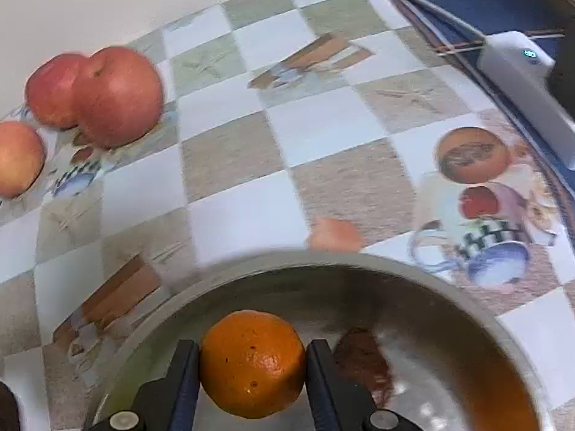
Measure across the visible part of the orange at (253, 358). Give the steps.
True size ≈ 3.5 cm
Endpoints: (253, 310), (253, 419)
Size in the image = 419 − 310 = 109 px
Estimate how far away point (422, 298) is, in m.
0.156
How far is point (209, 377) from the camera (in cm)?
11.3
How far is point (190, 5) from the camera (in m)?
0.332
